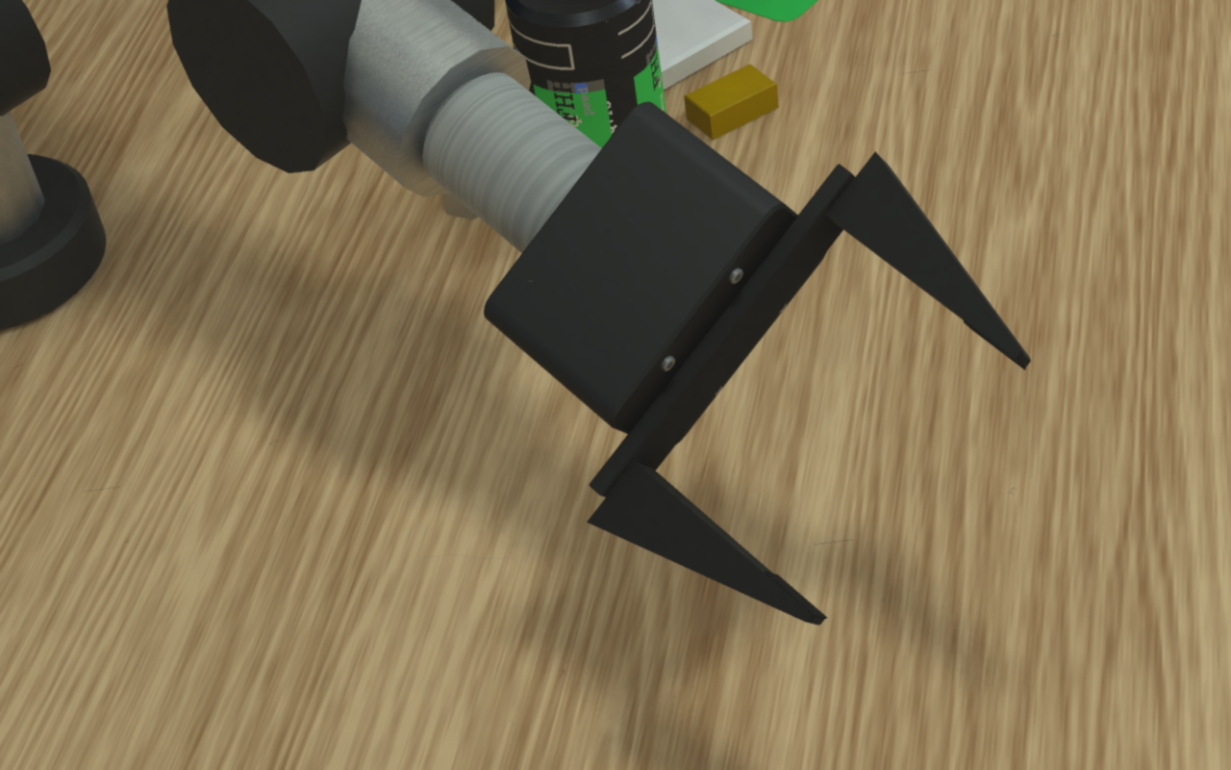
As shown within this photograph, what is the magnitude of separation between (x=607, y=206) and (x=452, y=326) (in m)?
0.32

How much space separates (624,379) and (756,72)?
44.6cm

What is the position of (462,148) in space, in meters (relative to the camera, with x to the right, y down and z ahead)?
(-0.050, -0.078, 0.683)

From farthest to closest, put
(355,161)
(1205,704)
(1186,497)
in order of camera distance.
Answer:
(355,161)
(1186,497)
(1205,704)

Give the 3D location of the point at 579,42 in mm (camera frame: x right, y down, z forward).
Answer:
(-16, -151, 922)

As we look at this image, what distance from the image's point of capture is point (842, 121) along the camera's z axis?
1.04m

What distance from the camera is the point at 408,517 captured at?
876mm

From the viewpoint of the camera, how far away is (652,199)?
644mm

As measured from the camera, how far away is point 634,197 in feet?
2.12

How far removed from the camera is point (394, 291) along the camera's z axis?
0.98m

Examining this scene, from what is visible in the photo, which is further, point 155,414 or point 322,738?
point 155,414

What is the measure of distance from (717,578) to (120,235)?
50.9cm

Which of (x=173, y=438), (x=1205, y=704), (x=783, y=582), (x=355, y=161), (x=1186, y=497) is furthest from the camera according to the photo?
(x=355, y=161)

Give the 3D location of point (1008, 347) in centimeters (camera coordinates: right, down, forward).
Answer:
(11.6, -1.1, 61.7)

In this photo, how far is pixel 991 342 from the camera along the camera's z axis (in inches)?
24.37

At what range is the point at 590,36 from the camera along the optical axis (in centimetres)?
92.0

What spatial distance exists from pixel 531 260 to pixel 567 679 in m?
0.21

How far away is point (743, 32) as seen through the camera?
108.9 centimetres

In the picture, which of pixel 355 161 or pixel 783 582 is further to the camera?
pixel 355 161

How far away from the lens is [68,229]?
0.99 metres

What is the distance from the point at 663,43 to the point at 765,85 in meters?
0.07

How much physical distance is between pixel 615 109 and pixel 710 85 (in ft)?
0.37

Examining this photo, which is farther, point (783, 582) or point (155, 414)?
point (155, 414)
